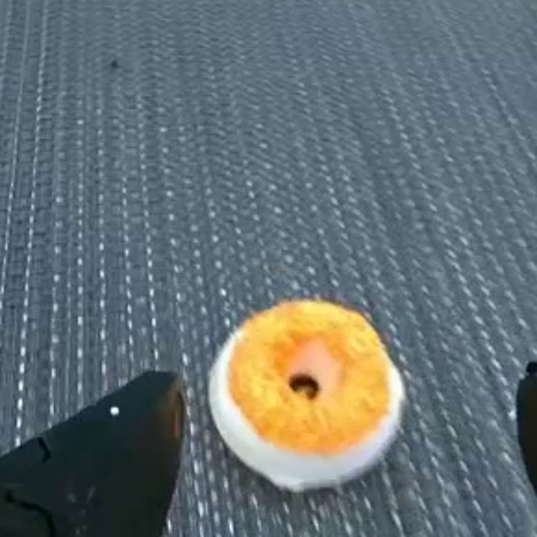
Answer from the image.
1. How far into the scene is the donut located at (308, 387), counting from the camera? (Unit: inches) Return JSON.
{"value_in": 6.0}
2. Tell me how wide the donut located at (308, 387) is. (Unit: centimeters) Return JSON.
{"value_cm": 4.6}
